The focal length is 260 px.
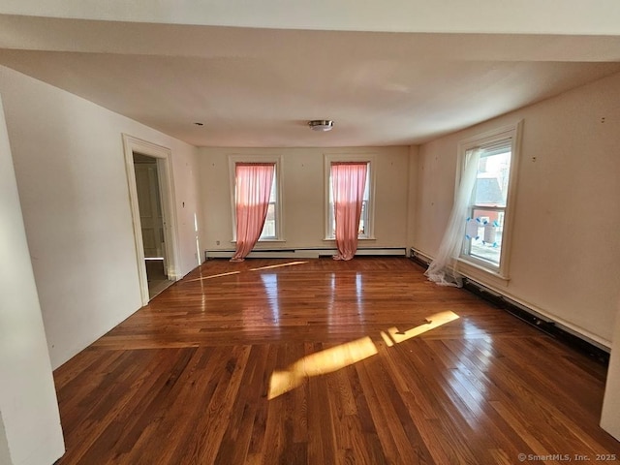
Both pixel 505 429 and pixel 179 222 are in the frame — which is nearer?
pixel 505 429

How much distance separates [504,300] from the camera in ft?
10.1

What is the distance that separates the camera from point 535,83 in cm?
212

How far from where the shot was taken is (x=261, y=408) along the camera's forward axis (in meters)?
1.68

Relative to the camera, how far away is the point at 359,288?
3.82 meters

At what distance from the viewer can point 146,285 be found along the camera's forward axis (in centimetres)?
330

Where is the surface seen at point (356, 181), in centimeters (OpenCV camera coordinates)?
(96, -106, 532)

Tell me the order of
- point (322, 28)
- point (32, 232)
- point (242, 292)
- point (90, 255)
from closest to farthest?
point (322, 28) → point (32, 232) → point (90, 255) → point (242, 292)

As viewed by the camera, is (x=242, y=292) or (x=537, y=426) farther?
(x=242, y=292)

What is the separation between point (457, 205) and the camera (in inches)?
148

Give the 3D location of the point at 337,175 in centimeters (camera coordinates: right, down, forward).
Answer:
(57, -118, 532)

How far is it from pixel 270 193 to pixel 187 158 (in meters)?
1.67

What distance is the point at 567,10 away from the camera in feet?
3.54

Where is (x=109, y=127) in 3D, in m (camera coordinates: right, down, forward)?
(-2.16, -1.13, 2.77)

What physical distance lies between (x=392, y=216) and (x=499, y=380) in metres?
3.96

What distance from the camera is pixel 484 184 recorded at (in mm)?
3510

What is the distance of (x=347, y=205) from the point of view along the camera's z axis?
538 centimetres

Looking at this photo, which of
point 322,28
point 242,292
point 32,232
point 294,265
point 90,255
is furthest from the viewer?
point 294,265

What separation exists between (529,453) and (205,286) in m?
3.82

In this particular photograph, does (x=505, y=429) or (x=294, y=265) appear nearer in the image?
(x=505, y=429)

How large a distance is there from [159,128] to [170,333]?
2.75m

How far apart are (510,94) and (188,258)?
16.3 ft

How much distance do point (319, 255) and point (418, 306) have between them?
8.95 feet
